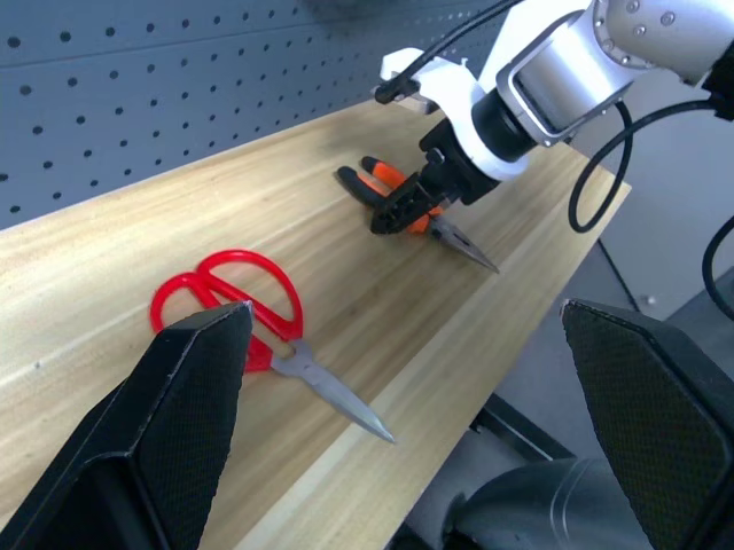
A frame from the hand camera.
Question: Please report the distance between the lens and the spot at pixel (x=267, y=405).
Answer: About 10.2 in.

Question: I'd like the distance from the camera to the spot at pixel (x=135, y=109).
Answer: About 12.0 in.

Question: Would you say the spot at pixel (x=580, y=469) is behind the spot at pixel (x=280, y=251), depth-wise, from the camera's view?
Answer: Yes.

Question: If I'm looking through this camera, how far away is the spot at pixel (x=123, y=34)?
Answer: About 10.5 in.

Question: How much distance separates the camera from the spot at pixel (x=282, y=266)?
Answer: About 12.9 in.

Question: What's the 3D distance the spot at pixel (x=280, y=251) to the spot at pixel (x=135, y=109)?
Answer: About 5.4 in.

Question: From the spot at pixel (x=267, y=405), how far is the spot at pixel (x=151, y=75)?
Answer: About 9.0 in.

